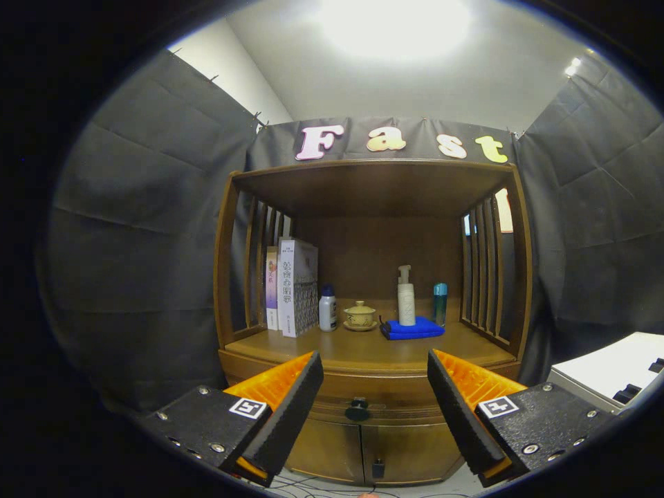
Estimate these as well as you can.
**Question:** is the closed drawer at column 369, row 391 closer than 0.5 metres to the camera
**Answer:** Yes

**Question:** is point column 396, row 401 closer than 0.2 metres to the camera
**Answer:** No

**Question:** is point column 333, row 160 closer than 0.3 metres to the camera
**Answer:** No

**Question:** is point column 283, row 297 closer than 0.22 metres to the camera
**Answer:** No

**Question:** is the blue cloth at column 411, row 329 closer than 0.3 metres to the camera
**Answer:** No

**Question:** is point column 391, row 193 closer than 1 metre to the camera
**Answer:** Yes

